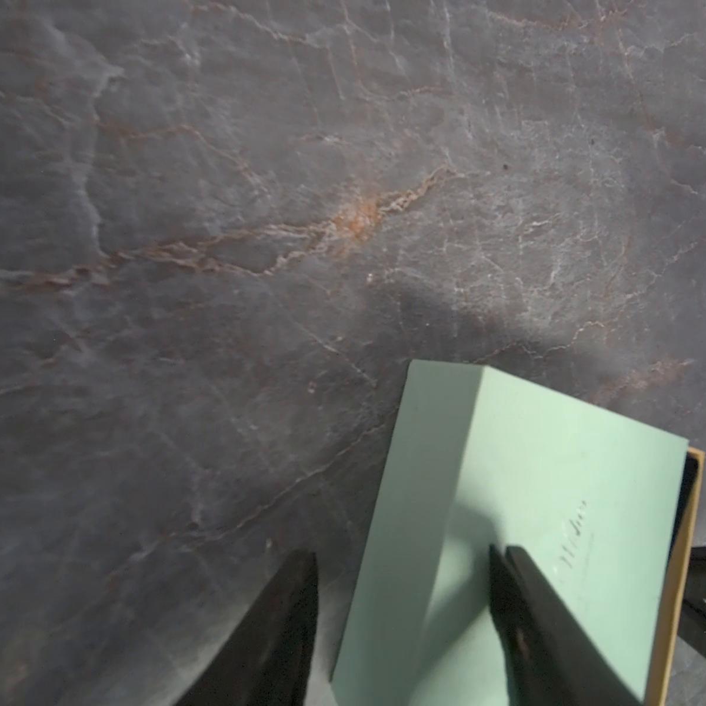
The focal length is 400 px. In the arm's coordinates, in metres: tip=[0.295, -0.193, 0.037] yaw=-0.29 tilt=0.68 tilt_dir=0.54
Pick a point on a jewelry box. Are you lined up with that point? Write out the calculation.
Jewelry box: pixel (560, 476)
Spot straight below the gripper: (396, 572)
Offset right in the picture ≈ 0.044 m
Offset up in the picture ≈ 0.018 m
Picture right, in the arm's axes = (cos(yaw), sin(yaw)) = (cos(-0.29), sin(-0.29)) = (0.958, -0.286)
Picture up, in the arm's axes = (-sin(yaw), cos(yaw)) = (0.286, 0.958)
Move = offset right * picture right + offset up * picture up = 0.044 * (0.958, -0.286) + 0.018 * (0.286, 0.958) = (0.047, 0.005) m
Target = tip + move = (0.295, -0.193) + (0.047, 0.005) = (0.342, -0.188) m
Distance to move = sqrt(0.047^2 + 0.005^2) = 0.047 m
Lined up (within 0.02 m)? 0.047 >= 0.02, so no
